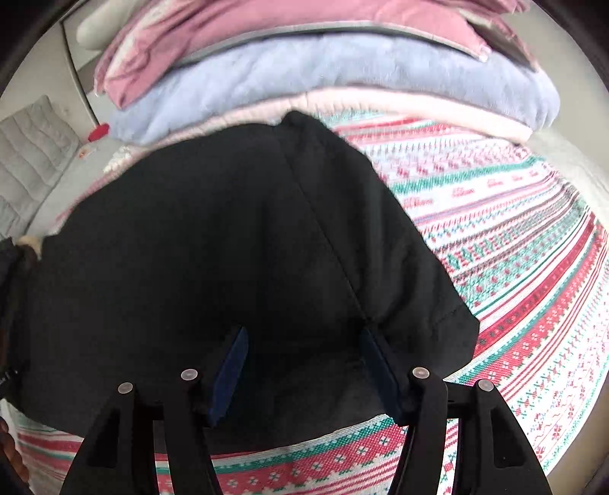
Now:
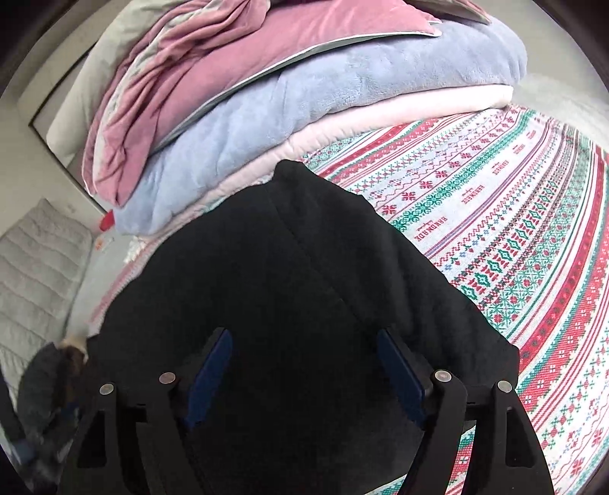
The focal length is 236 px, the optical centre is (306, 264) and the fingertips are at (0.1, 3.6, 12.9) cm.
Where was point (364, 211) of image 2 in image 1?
[364, 170]
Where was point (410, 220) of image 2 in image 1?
[398, 190]
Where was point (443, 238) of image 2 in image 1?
[425, 216]
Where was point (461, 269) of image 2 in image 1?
[435, 246]
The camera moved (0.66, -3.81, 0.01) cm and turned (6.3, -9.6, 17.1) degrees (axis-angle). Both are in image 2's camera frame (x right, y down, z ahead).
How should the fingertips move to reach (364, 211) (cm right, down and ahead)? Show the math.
Same point in image 1: (364, 170)
Lens distortion: too large to triangulate
Estimated depth ≈ 20.2 cm
Right of the camera ≈ 5.2 cm
Down from the camera ≈ -4.7 cm
From the fingertips = (right, down, depth) - fingertips = (5.2, -4.7, 20.2) - (0.1, 3.6, 12.9) = (5.1, -8.3, 7.3) cm
Would the fingertips close on that exact spot? no
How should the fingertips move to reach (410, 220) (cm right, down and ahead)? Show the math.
Same point in image 1: (398, 190)
Lens distortion: too large to triangulate
Estimated depth ≈ 21.3 cm
Right of the camera ≈ 10.2 cm
Down from the camera ≈ -4.4 cm
From the fingertips = (right, down, depth) - fingertips = (10.2, -4.4, 21.3) - (0.1, 3.6, 12.9) = (10.1, -8.0, 8.4) cm
Would the fingertips close on that exact spot? no
